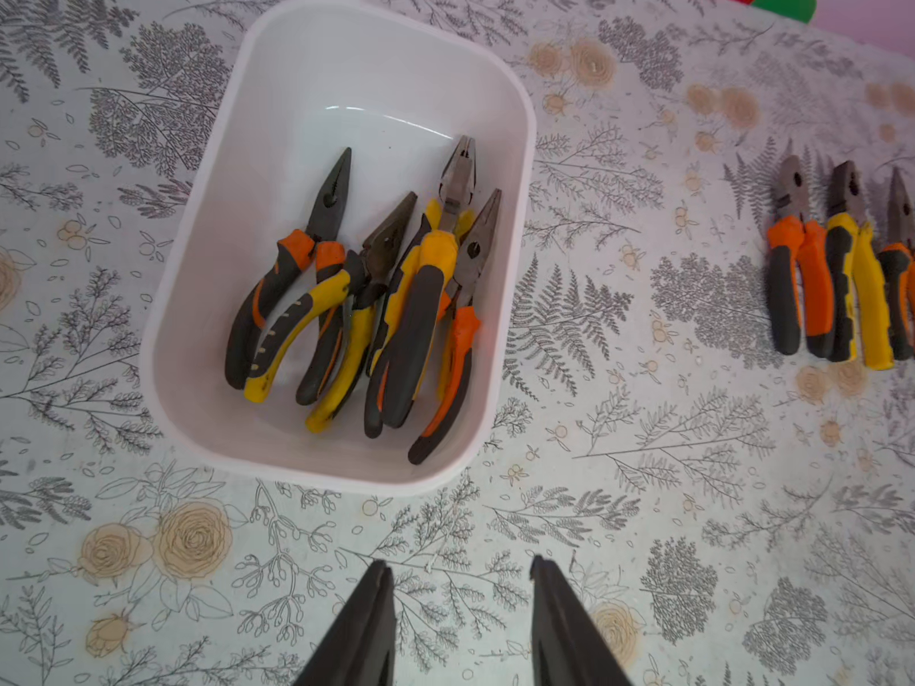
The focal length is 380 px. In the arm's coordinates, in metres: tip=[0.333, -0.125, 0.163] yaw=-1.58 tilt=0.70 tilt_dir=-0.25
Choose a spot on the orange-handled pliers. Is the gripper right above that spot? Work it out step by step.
Orange-handled pliers: pixel (474, 253)
Where the gripper would land: (427, 495)
Gap right in the image ≈ 0.022 m
Gap up in the image ≈ 0.137 m
Image right, in the arm's axes = (cos(yaw), sin(yaw)) = (cos(-1.58), sin(-1.58)) = (-0.009, -1.000)
Image up, in the arm's axes = (-sin(yaw), cos(yaw)) = (1.000, -0.009)
Move = gap right × image right + gap up × image up = 0.022 × (-0.009, -1.000) + 0.137 × (1.000, -0.009) = (0.137, -0.023) m
Goal = tip + move = (0.333, -0.125) + (0.137, -0.023) = (0.470, -0.148) m
Distance to move = √(0.137² + (-0.023)²) = 0.139 m
Lined up (within 0.02 m)? 0.139 ≥ 0.02, so no
